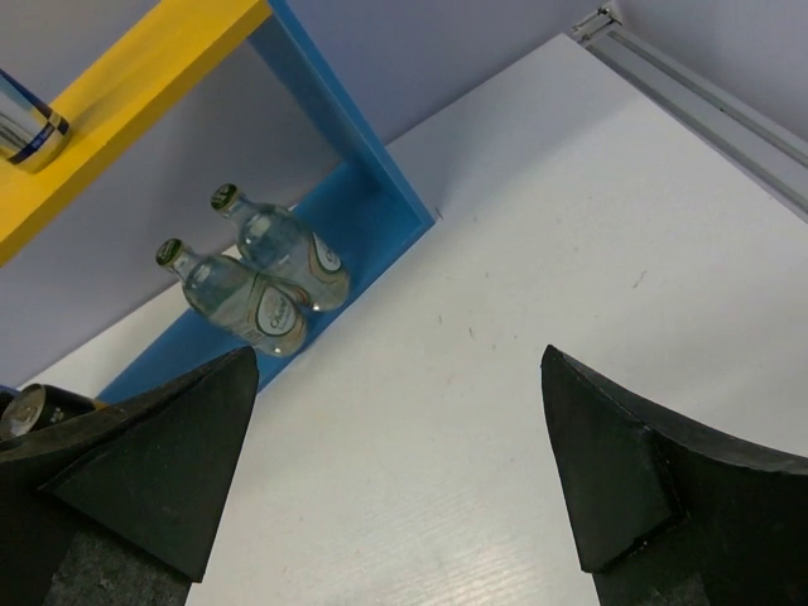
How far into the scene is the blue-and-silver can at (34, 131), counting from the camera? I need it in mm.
Depth: 358 mm.
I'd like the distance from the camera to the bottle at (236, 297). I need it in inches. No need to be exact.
Maybe 18 in.
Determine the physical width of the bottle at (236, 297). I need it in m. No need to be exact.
roughly 0.06 m
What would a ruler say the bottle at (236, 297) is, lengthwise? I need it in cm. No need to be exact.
I'd say 17 cm.
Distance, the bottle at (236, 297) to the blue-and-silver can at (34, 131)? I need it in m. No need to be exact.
Roughly 0.19 m in a straight line.
